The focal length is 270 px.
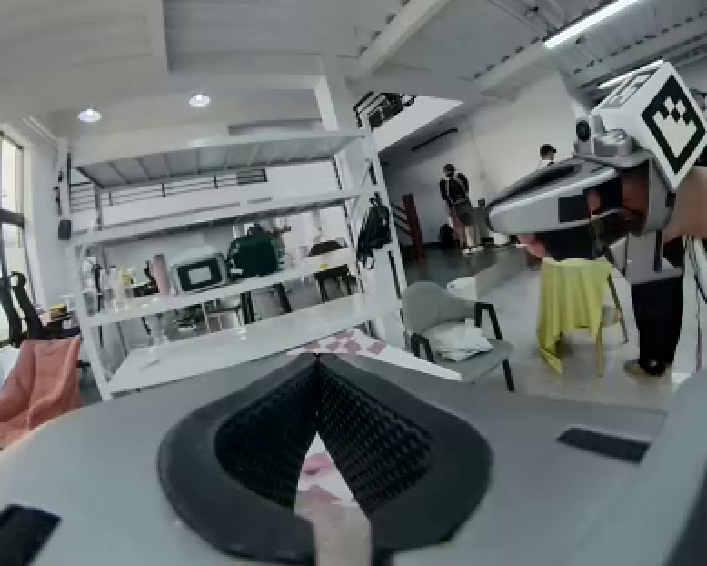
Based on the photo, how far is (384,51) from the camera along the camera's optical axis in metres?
1.934

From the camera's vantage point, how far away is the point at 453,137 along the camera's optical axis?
4694 millimetres

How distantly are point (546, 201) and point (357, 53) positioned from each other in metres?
2.927

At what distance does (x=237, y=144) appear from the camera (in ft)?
4.531

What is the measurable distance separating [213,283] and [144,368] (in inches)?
26.40

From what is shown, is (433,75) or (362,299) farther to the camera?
(433,75)

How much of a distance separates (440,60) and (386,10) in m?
1.276

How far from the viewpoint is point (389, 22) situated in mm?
1718

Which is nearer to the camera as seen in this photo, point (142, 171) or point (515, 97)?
point (142, 171)

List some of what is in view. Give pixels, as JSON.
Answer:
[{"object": "tablecloth", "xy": [340, 343]}]

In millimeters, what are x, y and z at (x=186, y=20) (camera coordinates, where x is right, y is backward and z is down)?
(-1123, -1104, -1753)

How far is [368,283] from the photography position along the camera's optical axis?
2442 mm

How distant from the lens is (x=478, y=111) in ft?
13.540

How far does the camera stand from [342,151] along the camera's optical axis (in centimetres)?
218.8

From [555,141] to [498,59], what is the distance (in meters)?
1.632

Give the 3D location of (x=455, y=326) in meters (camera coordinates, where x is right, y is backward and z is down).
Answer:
(0.573, -1.564, 0.257)

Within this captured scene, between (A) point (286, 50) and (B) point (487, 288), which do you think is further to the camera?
(B) point (487, 288)

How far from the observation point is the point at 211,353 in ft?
5.016
